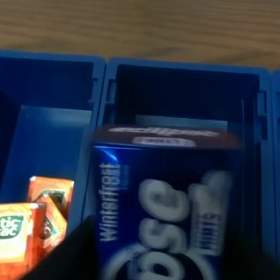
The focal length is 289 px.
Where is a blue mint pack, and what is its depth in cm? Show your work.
Location: (171, 205)
Edge pixels: (97, 204), (228, 204)
Apparent size = 228 - 97 = 131 px
Actual size ≈ 2.8 cm
Depth = focal length · actual size / apparent size = 289 · 2.8 / 131 = 6.2 cm
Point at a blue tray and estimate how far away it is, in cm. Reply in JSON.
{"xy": [271, 99], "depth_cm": 16.9}
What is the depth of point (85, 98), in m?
0.226
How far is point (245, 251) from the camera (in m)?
0.063
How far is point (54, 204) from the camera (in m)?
0.191
